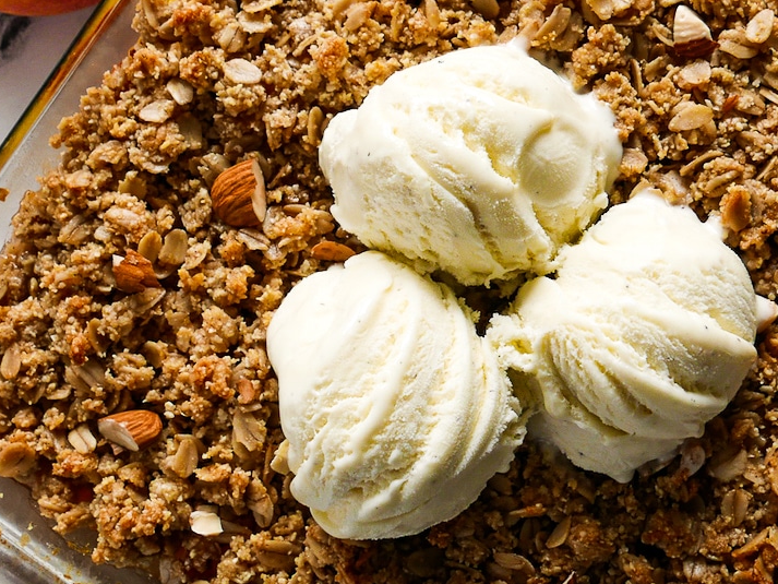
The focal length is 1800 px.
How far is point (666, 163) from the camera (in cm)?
38.2
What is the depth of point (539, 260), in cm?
37.2
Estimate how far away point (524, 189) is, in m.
0.366
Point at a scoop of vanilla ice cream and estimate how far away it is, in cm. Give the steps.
Pixel: (470, 164)
Edge pixels: (324, 173), (620, 154)
Size in pixels = sqrt((620 - 324)^2 + (173 - 154)^2) = 297 px
Actual size: about 6.0 cm
Depth = focal length * actual size / size in pixels = 1800 * 6.0 / 297 = 36.4 cm
